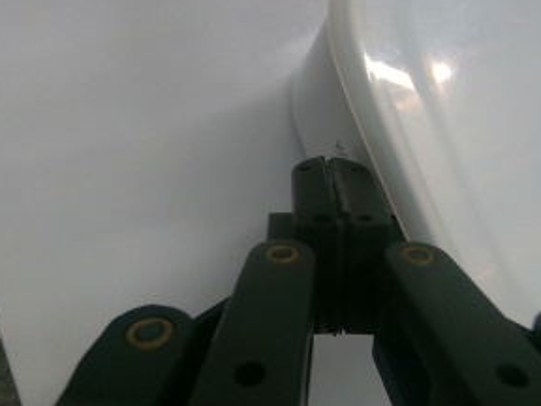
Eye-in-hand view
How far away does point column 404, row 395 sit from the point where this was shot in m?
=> approximately 0.069 metres
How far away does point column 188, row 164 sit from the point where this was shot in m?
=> approximately 0.131 metres
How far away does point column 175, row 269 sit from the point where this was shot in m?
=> approximately 0.128 metres
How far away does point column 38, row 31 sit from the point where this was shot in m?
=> approximately 0.129 metres
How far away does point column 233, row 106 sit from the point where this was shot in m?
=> approximately 0.135 metres
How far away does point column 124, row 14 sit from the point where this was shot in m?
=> approximately 0.132 metres
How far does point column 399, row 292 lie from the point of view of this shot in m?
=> approximately 0.068 metres
